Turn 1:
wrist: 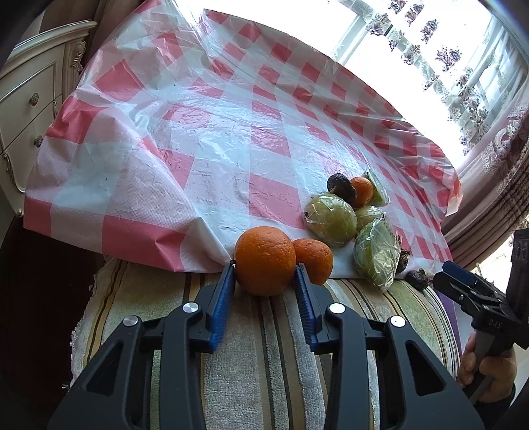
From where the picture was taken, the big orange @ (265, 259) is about 107 mm away.
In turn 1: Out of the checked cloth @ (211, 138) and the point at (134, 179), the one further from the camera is the checked cloth @ (211, 138).
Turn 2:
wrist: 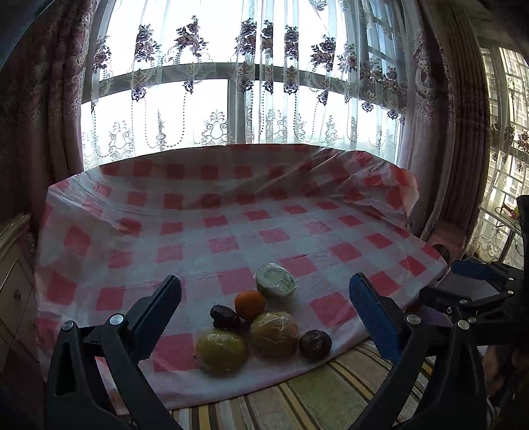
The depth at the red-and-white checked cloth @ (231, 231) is 465 mm.
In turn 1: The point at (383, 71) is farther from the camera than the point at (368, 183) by 314 mm.
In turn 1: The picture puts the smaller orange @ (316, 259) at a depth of 130 mm.
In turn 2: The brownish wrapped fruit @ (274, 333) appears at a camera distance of 205 mm.
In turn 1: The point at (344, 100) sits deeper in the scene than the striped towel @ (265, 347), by 446 mm.
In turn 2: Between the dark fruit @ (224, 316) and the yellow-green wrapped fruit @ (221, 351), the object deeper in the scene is the dark fruit.
